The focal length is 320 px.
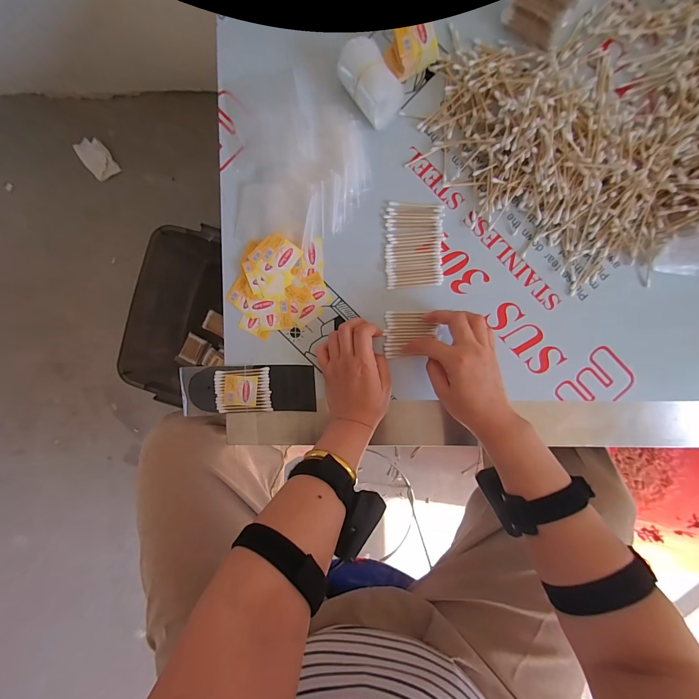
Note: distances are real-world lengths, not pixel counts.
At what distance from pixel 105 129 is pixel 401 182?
97.0cm

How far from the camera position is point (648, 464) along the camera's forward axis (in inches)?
27.38

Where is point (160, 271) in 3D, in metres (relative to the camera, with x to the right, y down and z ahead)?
(-0.441, -0.182, 0.741)

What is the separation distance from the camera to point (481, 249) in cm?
41.6

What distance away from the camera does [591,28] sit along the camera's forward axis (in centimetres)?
39.6

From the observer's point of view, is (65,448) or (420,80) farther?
(65,448)

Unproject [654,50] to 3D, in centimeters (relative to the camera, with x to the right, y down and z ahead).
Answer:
(38.1, -37.4, 39.7)

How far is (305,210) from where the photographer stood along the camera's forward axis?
404 millimetres

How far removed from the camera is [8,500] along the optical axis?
0.948 meters

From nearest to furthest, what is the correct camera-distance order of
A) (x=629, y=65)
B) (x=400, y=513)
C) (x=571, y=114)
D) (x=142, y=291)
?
(x=571, y=114), (x=629, y=65), (x=142, y=291), (x=400, y=513)

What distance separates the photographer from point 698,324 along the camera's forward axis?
1.392 ft

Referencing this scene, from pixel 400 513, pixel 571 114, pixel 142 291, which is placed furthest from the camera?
pixel 400 513

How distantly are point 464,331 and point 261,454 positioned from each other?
1.179 ft

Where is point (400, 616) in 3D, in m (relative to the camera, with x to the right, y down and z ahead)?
(0.064, 0.335, 0.399)

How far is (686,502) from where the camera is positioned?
72.3 cm

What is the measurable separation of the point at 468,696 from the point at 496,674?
0.058 meters

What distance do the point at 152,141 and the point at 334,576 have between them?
113.3 cm

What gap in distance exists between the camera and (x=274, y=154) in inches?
16.02

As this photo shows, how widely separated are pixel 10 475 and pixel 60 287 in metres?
0.576

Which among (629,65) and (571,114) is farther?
(629,65)

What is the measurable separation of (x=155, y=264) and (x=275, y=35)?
1.675ft

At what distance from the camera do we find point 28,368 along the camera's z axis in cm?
90.5

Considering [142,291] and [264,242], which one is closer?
[264,242]
